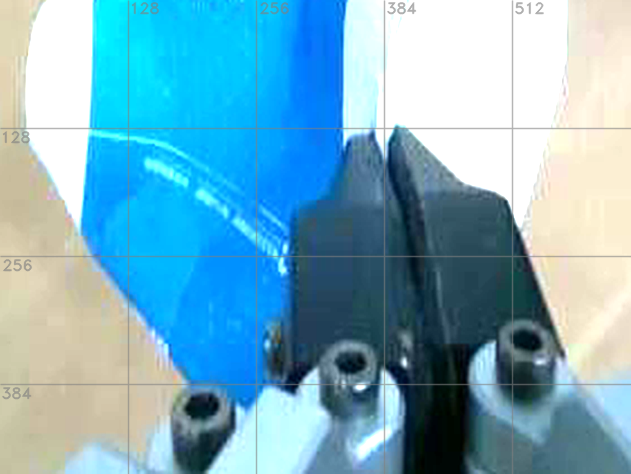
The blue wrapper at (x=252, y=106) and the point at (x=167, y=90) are 2.2 centimetres apart.
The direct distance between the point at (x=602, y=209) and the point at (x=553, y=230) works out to 1.8 centimetres.
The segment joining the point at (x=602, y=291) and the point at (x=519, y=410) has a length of 16.2 centimetres.
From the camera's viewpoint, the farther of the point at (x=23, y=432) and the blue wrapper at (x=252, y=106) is the point at (x=23, y=432).
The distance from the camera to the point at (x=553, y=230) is 24.7 centimetres.
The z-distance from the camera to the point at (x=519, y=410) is 9.1 centimetres.
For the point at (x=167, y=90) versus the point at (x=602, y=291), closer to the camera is the point at (x=167, y=90).
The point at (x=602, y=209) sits 24.8 centimetres from the camera.
